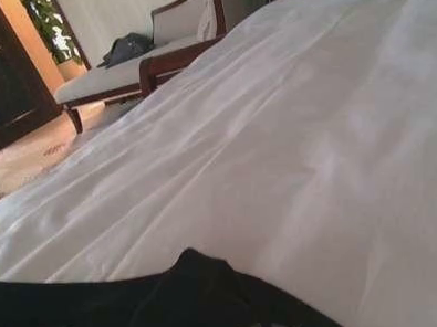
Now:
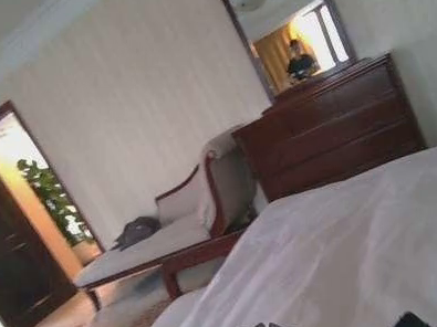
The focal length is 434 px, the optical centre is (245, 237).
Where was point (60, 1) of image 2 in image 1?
out of view
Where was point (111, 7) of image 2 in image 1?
out of view
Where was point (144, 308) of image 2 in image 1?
hidden
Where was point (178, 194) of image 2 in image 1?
[178, 10]
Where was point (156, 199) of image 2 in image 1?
[152, 13]
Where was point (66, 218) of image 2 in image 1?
[53, 29]
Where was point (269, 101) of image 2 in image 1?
out of view
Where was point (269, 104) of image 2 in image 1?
out of view
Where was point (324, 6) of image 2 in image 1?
out of view
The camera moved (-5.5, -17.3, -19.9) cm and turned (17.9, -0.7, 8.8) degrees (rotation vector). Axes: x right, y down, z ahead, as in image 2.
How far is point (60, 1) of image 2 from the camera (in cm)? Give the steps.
Same point in image 1: out of view, so can't triangulate
Depth ≈ 346.9 cm
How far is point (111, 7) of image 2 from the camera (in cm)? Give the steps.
Same point in image 1: out of view, so can't triangulate
Depth ≈ 340.7 cm
